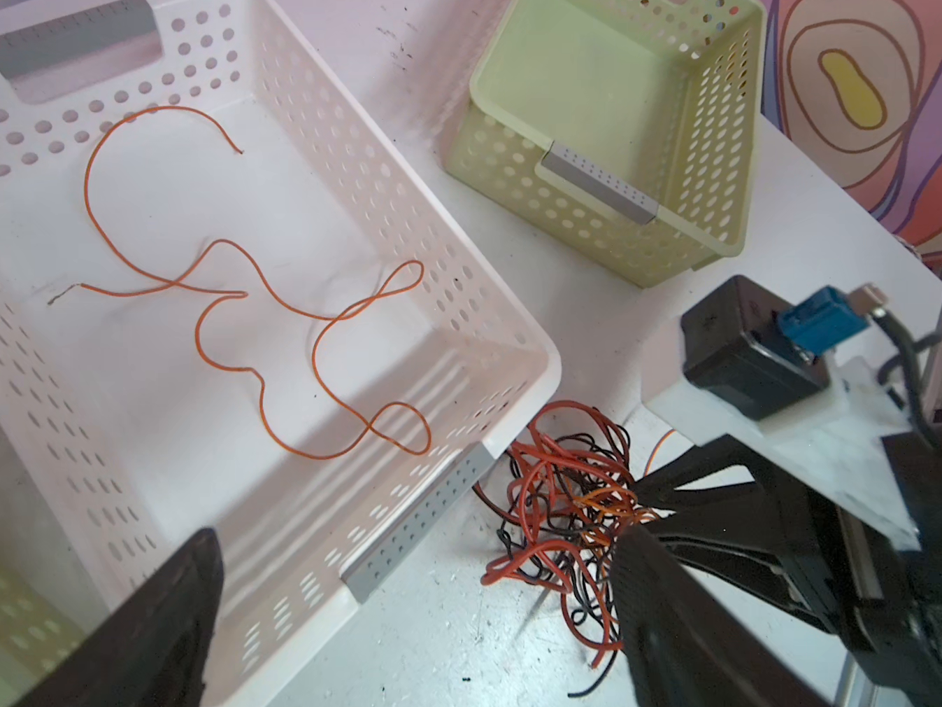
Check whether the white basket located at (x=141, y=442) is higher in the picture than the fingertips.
yes

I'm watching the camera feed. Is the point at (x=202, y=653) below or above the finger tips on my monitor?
below

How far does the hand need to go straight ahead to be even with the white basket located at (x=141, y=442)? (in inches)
around 5.2 inches

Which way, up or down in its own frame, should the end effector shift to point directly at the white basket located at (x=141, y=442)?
down

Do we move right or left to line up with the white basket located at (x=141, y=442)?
left

